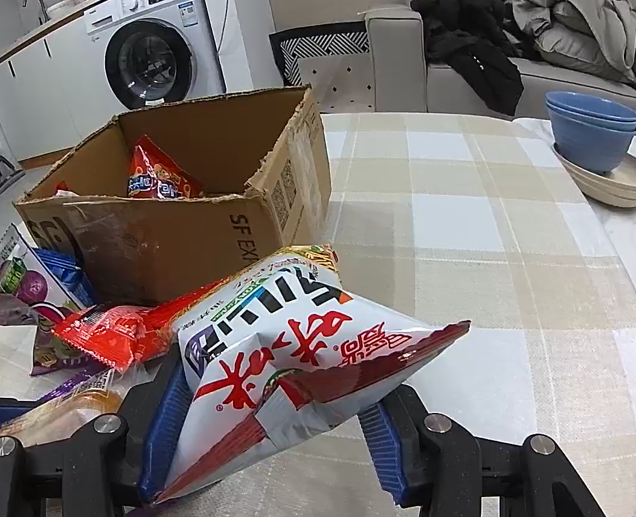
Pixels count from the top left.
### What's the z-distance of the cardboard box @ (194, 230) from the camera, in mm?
195mm

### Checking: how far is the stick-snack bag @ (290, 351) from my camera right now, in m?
0.091m

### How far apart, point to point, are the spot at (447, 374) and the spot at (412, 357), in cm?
14.1cm

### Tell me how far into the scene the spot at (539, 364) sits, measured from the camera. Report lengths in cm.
19.9cm

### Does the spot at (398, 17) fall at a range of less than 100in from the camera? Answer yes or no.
yes

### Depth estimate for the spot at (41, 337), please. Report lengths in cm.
21.4cm

